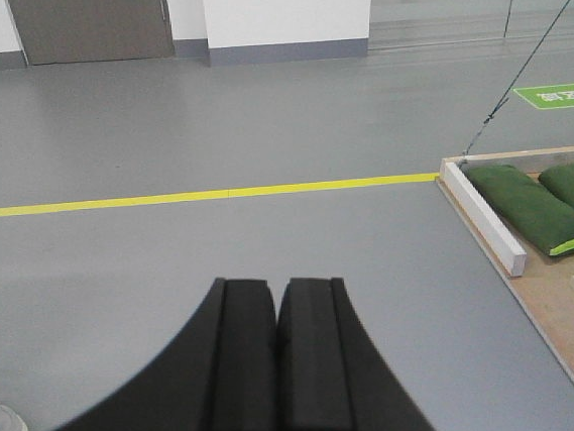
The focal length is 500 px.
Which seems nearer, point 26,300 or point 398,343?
point 398,343

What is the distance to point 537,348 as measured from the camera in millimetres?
1192

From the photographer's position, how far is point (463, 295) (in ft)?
4.382

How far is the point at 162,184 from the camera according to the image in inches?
73.46

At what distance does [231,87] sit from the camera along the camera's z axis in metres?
2.633

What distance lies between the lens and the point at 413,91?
2.479 metres

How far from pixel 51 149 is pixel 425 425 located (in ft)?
7.579

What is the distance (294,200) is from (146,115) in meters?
1.048

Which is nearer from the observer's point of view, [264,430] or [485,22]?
[264,430]

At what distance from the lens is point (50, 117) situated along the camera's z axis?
2413 mm

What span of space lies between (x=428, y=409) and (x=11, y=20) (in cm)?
308.6

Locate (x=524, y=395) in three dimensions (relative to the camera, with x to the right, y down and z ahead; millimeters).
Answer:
(502, 379, 1096)

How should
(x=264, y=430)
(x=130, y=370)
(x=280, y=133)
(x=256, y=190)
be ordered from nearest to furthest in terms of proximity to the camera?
(x=264, y=430), (x=130, y=370), (x=256, y=190), (x=280, y=133)

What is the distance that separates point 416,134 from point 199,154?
2.986 ft

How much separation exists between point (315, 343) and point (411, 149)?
77.37 inches

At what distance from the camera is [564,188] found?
62.53 inches

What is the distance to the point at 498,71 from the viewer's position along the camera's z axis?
2.638 metres

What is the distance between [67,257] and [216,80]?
59.62 inches

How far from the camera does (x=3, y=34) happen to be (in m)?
2.943

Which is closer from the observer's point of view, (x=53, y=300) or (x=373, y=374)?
(x=373, y=374)

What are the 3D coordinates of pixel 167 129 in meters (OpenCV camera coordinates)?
(-0.540, -0.390, 2.241)

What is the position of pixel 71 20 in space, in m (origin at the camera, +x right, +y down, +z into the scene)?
(-1.298, -1.172, 2.944)

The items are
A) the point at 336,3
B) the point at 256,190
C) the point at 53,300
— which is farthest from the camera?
the point at 336,3
